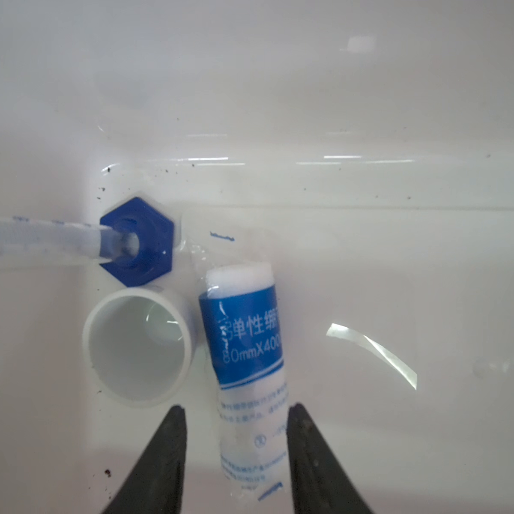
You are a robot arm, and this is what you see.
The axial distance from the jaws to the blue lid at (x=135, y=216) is 7 centimeters.
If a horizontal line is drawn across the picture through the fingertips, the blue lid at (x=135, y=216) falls above it.
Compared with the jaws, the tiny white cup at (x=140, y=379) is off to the left.
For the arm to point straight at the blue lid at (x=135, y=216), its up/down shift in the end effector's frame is 4 centimeters up.
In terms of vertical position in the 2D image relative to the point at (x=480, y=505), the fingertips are further up.
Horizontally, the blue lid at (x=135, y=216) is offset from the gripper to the left.
